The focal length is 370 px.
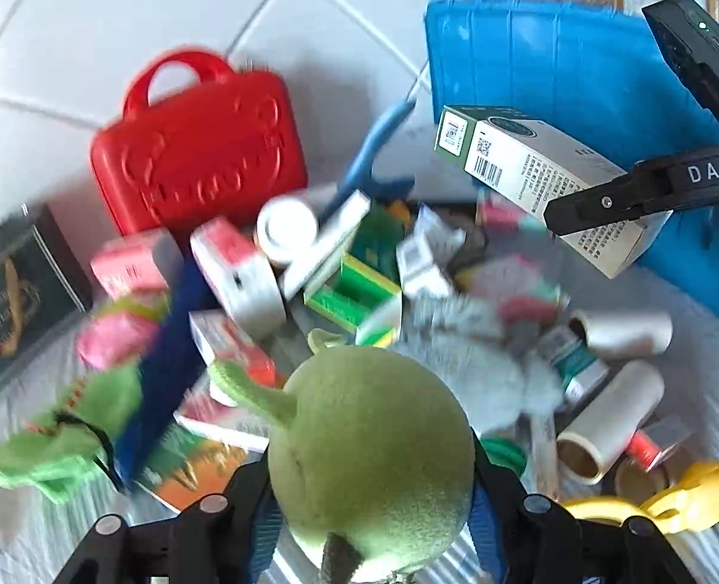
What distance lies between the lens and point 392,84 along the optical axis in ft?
2.541

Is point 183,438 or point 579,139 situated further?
point 579,139

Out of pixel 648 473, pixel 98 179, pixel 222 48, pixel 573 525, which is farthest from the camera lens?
pixel 222 48

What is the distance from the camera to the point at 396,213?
17.97 inches

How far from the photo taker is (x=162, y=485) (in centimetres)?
23.4

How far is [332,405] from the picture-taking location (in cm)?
8.4

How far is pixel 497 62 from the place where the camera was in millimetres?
363

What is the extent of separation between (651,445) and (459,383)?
150mm

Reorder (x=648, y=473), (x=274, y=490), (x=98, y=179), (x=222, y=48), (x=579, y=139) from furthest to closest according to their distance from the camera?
(x=222, y=48) > (x=98, y=179) > (x=579, y=139) > (x=648, y=473) > (x=274, y=490)

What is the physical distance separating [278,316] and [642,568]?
1.172ft

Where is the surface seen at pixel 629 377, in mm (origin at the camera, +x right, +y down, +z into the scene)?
(207, 58, 223)

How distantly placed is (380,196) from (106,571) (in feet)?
1.542

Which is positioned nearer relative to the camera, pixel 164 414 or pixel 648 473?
pixel 648 473

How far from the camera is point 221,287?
1.072 feet

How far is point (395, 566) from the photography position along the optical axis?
0.073 m

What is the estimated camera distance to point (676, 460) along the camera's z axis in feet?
0.606

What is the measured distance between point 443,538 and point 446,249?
285 mm

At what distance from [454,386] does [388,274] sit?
10.8 cm

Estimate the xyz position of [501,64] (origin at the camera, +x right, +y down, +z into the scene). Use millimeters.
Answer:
(164, -280, 361)

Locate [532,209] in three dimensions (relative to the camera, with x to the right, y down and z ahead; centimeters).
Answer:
(10.2, -5.2, 20.0)

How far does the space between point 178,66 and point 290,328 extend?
50.5 cm

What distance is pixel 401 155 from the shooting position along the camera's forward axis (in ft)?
2.395

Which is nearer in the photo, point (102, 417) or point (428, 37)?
point (102, 417)
